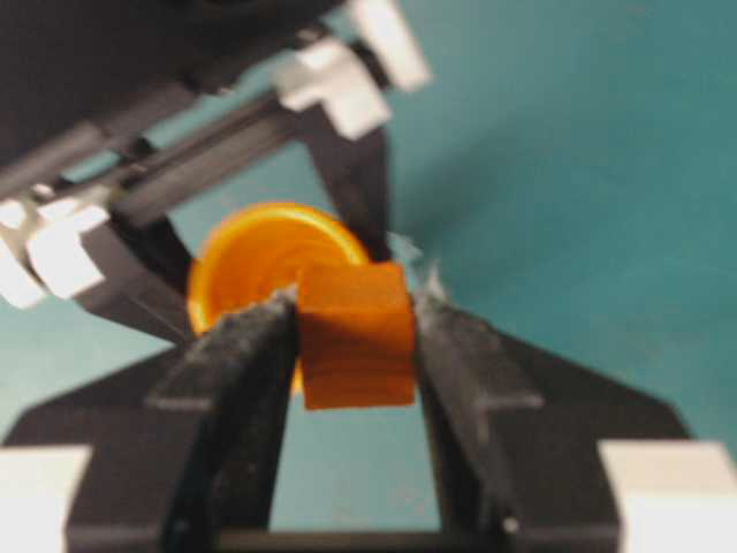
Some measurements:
The surface at (707, 396) — depth? Answer in centimetres. Just the number. -> 31.9
Is the surface at (644, 38) further away from the camera than the block at (354, 335)? Return a boolean. -> true
Order the surface at (107, 514) and the surface at (403, 112) by distance to the camera: which is closest? -> surface at (107, 514)
Say the depth of the surface at (605, 355). Answer in centimetres. Just the number. -> 32.8
From where this photo was taken, how far away is the surface at (553, 164)? Answer in centimetres. Just the number. -> 35.4
Let me know the depth of the surface at (730, 334). Answer in centimetres. Just the number. -> 32.2
